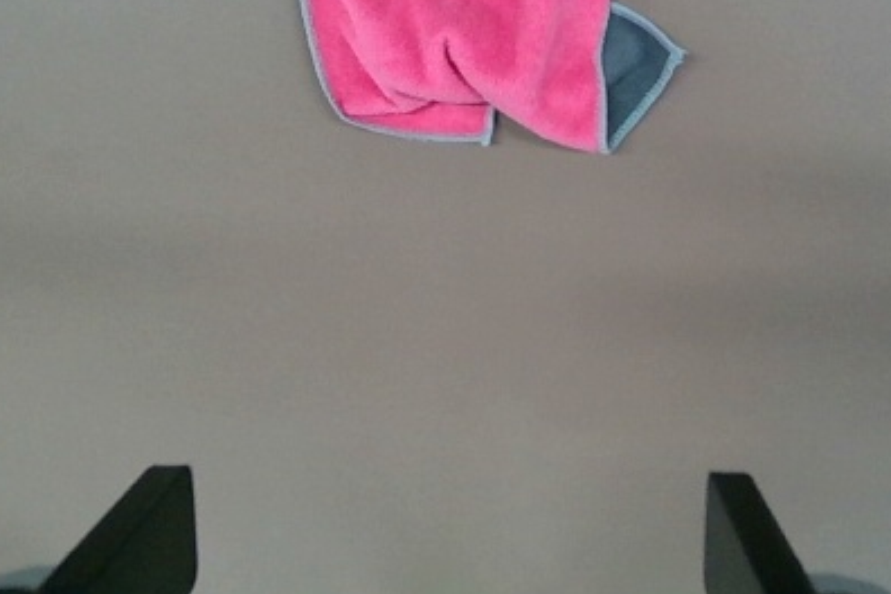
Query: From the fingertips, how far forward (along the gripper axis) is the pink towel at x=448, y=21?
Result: 40 centimeters.
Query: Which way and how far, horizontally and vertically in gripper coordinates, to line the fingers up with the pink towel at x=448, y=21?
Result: 3 centimeters left and 11 centimeters up.
